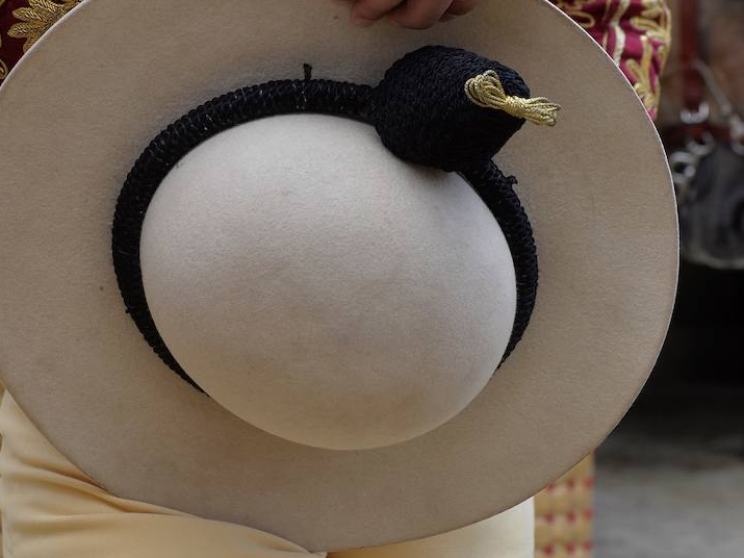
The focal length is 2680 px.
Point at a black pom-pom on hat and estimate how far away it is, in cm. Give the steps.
Location: (451, 108)
Edge pixels: (366, 108), (554, 108)
Size in pixels = 554 - 366 = 188 px
Real size ≈ 10.6 cm
Depth = focal length * real size / size in pixels = 2680 * 10.6 / 188 = 151.1 cm
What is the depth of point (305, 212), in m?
1.519
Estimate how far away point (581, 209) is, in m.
1.676
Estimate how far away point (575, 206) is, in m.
1.674
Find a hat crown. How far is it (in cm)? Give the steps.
Location: (327, 282)
Edge pixels: (152, 202), (498, 360)
Size in pixels = sqrt((498 - 152)^2 + (360 - 202)^2) = 380 px
Real size ≈ 21.8 cm
Depth = focal length * real size / size in pixels = 2680 * 21.8 / 380 = 153.7 cm
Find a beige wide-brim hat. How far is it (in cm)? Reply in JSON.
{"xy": [313, 259], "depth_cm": 152.1}
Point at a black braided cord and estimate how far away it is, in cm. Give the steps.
Location: (401, 127)
Edge pixels: (118, 198), (521, 124)
Size in pixels = sqrt((521 - 118)^2 + (198 - 124)^2) = 410 px
Real size ≈ 24.0 cm
Depth = focal length * real size / size in pixels = 2680 * 24.0 / 410 = 156.9 cm
